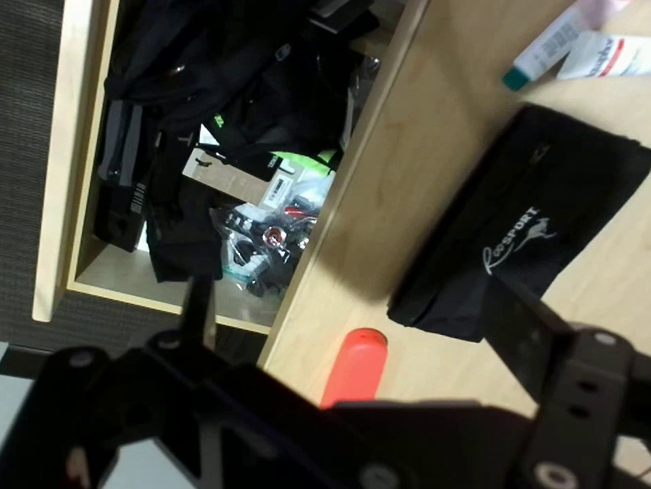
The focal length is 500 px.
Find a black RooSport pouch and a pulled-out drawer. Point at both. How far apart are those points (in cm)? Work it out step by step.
Black RooSport pouch: pixel (520, 210), depth ≈ 31.2 cm
Pulled-out drawer: pixel (60, 156), depth ≈ 41.2 cm
Offset in the image plane ≈ 33.2 cm
Depth offset = 41.2 − 31.2 = 10.0 cm
Straight-line distance = √(offset in the image plane² + depth offset²) = √(33.2² + 10.0²) = 34.7 cm
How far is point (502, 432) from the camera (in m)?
0.090
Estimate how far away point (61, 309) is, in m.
1.394
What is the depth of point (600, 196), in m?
0.309
